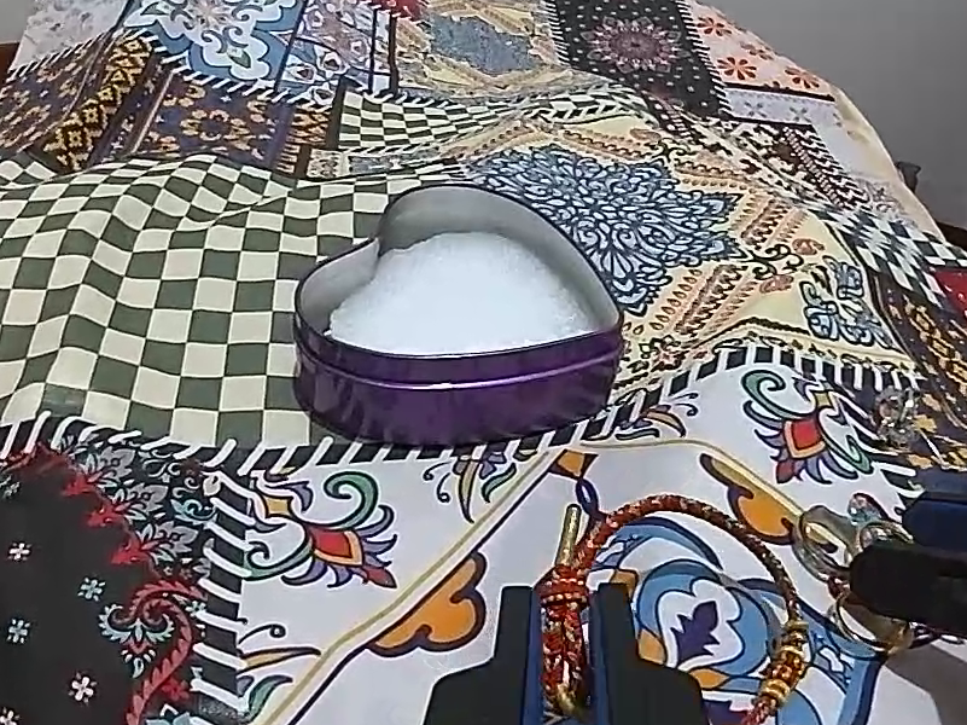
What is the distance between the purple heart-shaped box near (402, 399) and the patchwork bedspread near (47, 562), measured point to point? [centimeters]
roughly 11.1 cm

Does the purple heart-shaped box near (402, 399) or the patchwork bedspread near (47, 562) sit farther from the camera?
the purple heart-shaped box

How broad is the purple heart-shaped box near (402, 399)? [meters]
roughly 0.099 m

